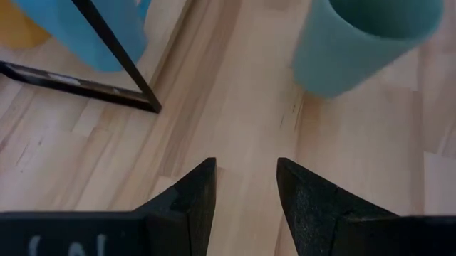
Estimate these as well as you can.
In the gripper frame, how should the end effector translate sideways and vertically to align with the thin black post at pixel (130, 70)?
left 9.5 cm; up 3.7 cm

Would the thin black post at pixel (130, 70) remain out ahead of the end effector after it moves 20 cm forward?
no

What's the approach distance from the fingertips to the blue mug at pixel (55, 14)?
8.5 cm

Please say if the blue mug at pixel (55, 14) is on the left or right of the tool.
left

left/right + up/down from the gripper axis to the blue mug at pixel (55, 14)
left 13.5 cm; up 7.8 cm

